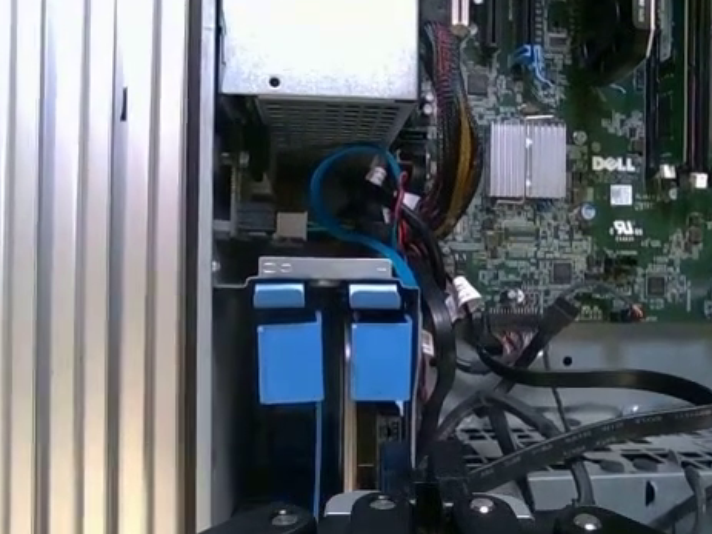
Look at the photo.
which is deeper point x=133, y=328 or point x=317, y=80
point x=133, y=328
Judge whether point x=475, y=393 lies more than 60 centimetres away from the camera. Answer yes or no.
no
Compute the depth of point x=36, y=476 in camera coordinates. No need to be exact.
approx. 34 centimetres
